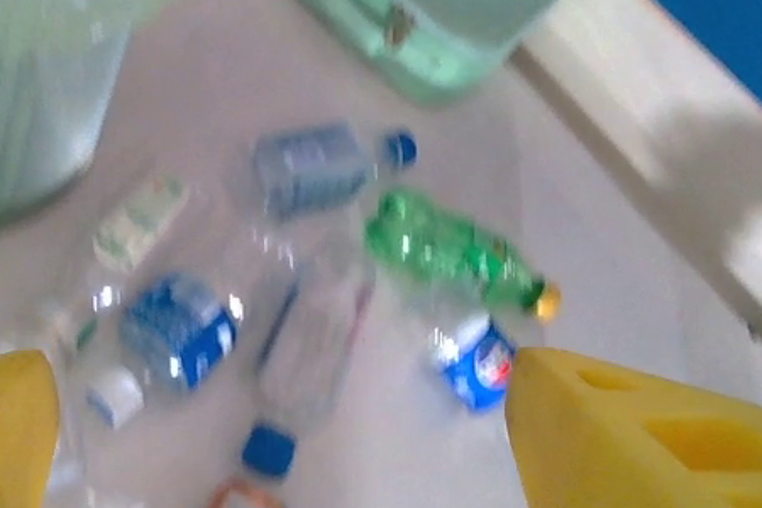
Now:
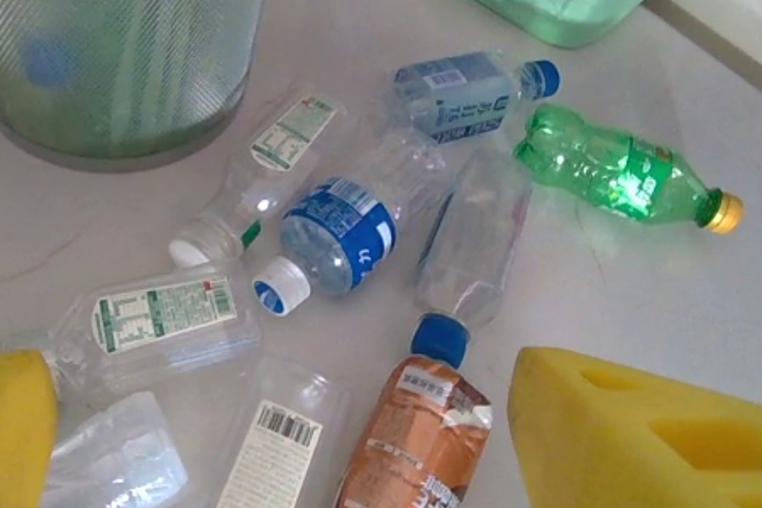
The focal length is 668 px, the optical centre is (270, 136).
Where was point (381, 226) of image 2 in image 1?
[221, 328]
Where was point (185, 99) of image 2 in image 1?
[24, 174]
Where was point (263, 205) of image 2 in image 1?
[102, 300]
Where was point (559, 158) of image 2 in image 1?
[405, 246]
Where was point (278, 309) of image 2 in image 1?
[109, 423]
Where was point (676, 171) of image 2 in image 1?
[508, 263]
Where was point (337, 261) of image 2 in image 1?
[174, 373]
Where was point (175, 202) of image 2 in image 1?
[10, 279]
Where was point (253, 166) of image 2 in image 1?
[94, 258]
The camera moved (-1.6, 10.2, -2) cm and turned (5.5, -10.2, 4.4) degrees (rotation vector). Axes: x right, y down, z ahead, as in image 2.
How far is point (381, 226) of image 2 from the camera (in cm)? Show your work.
Same point in image 1: (221, 328)
Lens distortion: small
With the camera's turn undone = (221, 328) rotated by (-5.5, 10.2, -4.4) degrees = (359, 400)
Disparity in y = 400 − 226 = 174 px
Pixels from centre = 400 − 136 = 264 px
Depth = (focal length × move down − pixels from centre × move ahead) / disparity = (668 × 10.2 − 264 × (-2)) / 174 = (6813.6 − (-528)) / 174 = 7341.6 / 174 = 42.2 cm
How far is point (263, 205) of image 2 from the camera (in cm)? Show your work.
Same point in image 1: (102, 300)
Lens distortion: small
With the camera's turn undone = (102, 300) rotated by (-5.5, 10.2, -4.4) degrees = (237, 373)
Disparity in y = 373 − 205 = 168 px
Pixels from centre = 373 − 136 = 237 px
Depth = (focal length × move down − pixels from centre × move ahead) / disparity = (668 × 10.2 − 237 × (-2)) / 168 = (6813.6 − (-474)) / 168 = 7287.6 / 168 = 43.4 cm
